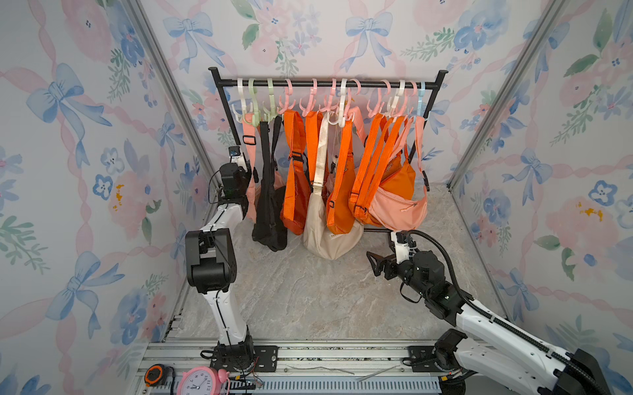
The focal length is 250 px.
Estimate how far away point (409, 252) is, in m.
0.684
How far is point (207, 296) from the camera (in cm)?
56.3
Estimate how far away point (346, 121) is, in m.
0.751
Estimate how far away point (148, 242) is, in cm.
76.8
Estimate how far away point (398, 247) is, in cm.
69.5
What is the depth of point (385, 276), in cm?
72.1
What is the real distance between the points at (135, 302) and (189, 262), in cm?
35.4
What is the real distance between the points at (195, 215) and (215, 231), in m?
0.624
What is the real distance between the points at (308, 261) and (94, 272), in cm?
62.8
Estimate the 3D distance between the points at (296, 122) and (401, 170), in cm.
40.0
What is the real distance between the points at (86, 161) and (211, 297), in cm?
41.4
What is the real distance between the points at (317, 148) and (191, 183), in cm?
60.5
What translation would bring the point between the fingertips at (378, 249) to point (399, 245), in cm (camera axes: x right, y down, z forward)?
3.2, -2.7, -10.9
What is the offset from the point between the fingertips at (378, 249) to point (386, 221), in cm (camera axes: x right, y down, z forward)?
6.0, -8.5, 12.6
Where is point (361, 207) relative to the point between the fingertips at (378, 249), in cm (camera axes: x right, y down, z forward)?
-4.3, -13.6, 8.2
